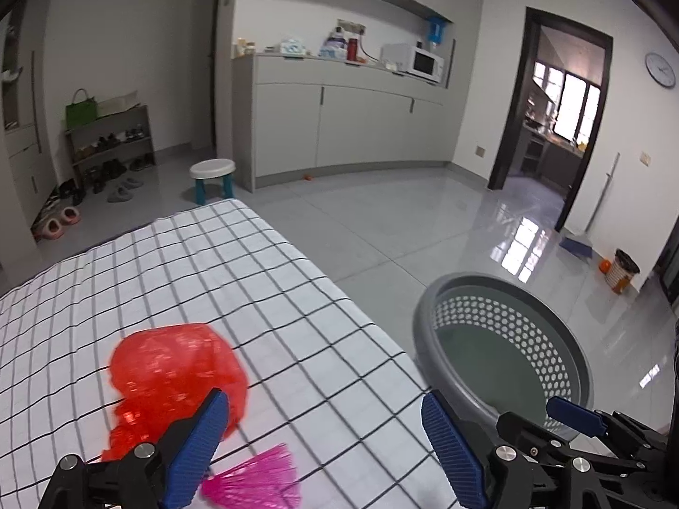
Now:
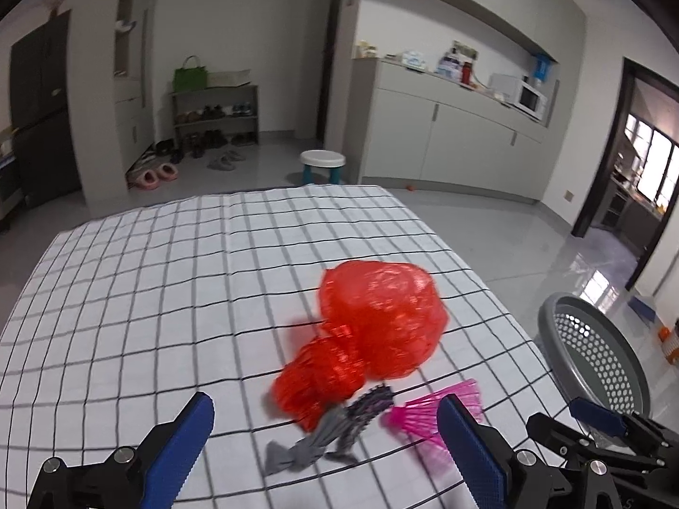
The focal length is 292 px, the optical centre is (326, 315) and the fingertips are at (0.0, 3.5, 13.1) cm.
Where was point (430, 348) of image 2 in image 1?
[237, 409]
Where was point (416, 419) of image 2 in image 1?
[234, 490]
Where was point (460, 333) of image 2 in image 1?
[295, 370]
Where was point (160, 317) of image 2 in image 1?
[29, 410]
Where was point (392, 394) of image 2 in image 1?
[203, 466]
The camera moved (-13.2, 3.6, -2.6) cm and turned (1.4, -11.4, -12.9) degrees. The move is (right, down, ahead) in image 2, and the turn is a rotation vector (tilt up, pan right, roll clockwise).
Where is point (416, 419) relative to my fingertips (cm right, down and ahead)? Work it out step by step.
In image 1: (234, 490)
Lens distortion: too large to triangulate
Estimated depth: about 21.1 cm
Right of the camera: about 7.1 cm
Down from the camera: about 8.2 cm
From the fingertips = (right, down, depth) - fingertips = (7.1, 8.2, 21.1) - (0.0, 3.5, 13.1) = (7.1, 4.7, 8.0) cm
Between the fingers? no
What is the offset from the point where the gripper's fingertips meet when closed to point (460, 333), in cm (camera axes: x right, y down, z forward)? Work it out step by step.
In image 1: (295, 370)
Lens distortion: too large to triangulate
Estimated depth: about 29.2 cm
Right of the camera: about 14.5 cm
Down from the camera: about 1.9 cm
From the fingertips = (right, down, depth) - fingertips = (14.5, 1.9, 29.2) - (0.0, 3.5, 13.1) = (14.5, -1.6, 16.1) cm
Between the fingers? no
